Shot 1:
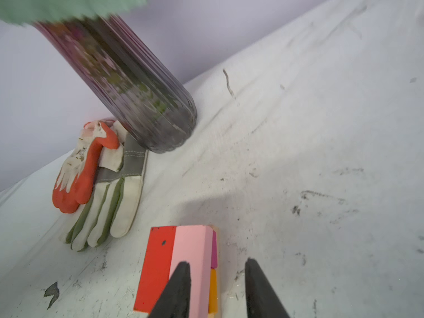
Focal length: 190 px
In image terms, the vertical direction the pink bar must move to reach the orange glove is up.
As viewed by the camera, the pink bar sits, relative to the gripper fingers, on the left.
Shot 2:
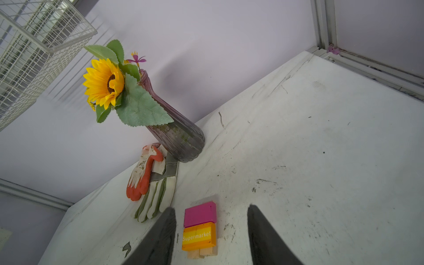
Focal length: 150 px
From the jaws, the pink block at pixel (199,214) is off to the left as seen in the photo.
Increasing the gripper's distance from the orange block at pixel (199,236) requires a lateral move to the right.
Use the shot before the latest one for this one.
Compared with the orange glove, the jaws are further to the right in the image.
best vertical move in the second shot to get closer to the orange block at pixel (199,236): down
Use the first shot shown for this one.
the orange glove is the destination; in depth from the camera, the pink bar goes farther
